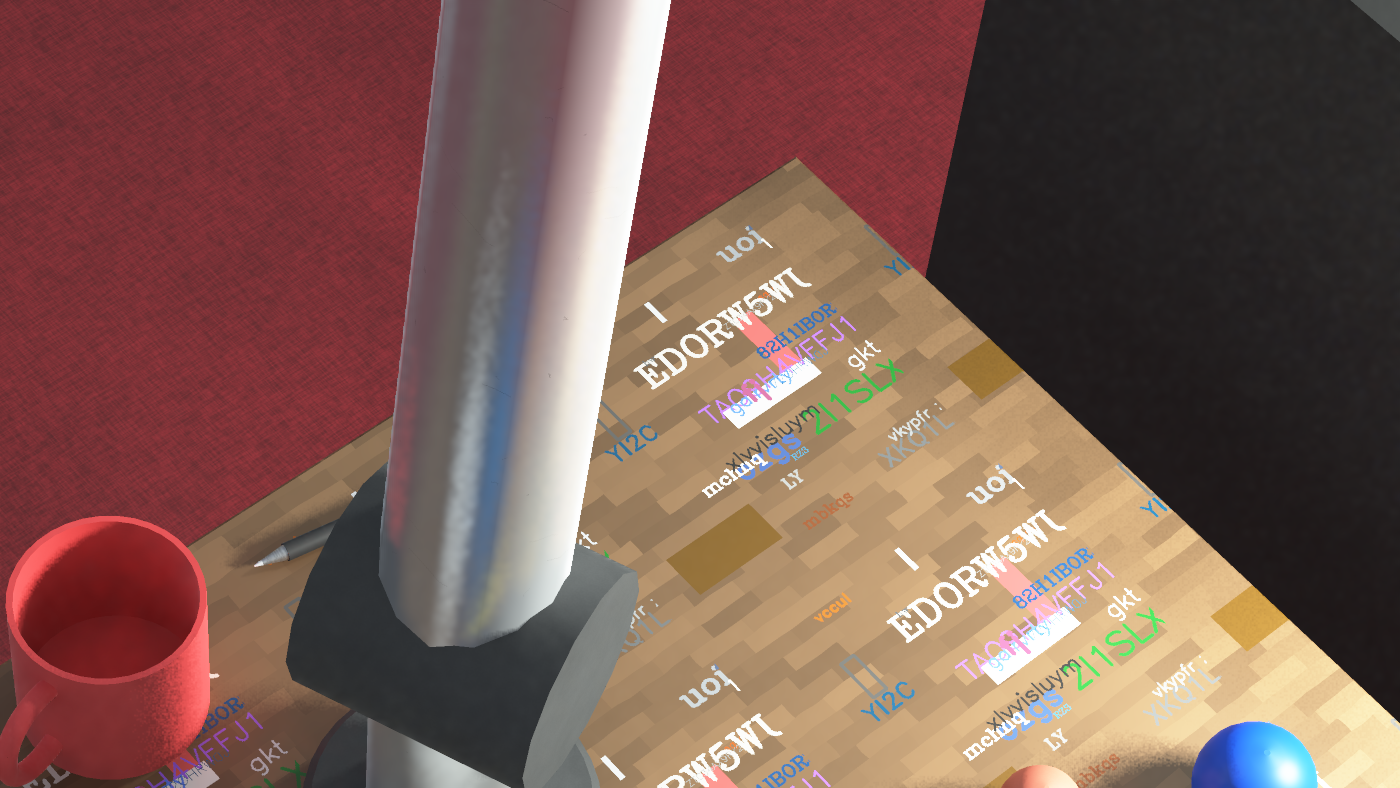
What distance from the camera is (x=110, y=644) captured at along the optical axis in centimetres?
179.3

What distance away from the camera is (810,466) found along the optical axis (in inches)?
74.32

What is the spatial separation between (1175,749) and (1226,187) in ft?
1.03

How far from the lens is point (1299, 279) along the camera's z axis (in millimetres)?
1963

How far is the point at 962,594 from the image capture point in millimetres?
1853

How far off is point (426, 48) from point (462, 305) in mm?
1482

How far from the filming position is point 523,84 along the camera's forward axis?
1.32 meters

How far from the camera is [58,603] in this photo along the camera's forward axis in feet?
5.83

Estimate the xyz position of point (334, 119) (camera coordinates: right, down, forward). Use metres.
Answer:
(-0.264, -0.198, 2.828)

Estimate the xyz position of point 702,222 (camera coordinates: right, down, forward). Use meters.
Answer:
(0.001, -0.086, 1.968)

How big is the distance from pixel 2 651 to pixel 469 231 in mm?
1244

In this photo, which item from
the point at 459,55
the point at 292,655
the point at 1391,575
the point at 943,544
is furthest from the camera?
the point at 1391,575

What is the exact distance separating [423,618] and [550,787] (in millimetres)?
208

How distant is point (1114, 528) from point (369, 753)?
0.41m

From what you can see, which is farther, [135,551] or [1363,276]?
[1363,276]

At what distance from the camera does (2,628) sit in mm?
2559

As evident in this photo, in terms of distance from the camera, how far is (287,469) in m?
2.65

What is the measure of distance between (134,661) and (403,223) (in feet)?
3.35

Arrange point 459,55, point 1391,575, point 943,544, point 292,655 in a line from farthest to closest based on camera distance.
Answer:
1. point 1391,575
2. point 943,544
3. point 292,655
4. point 459,55

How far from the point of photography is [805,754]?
1.79 metres

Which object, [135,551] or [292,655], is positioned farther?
[135,551]

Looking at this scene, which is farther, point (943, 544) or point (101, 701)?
point (943, 544)

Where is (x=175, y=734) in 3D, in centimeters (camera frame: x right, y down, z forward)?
(-23.4, 15.2, 175.0)
